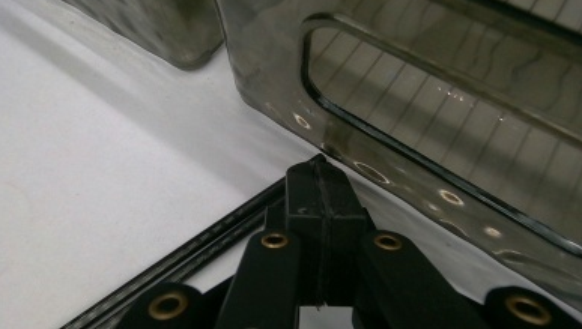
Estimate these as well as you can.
true distance the spot at column 403, row 262 to the spot at column 522, row 173 - 0.076 meters
the spot at column 403, row 262 depth estimate - 0.063 meters
sensor-to-spot at column 477, row 280 distance - 0.106 meters
sensor-to-spot at column 229, row 86 distance - 0.134 meters
the spot at column 522, row 173 camera distance - 0.112 meters
distance the spot at column 229, row 86 to the spot at column 477, row 280 - 0.113 meters
depth at the spot at column 203, row 95 - 0.133 meters
